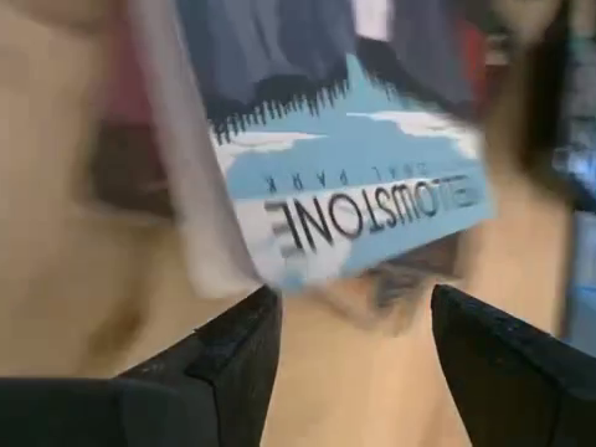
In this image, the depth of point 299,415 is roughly 18.4 cm.
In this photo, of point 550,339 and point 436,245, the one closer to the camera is point 550,339.
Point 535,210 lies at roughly 28.7 cm from the camera.
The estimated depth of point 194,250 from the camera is 16.4 cm.
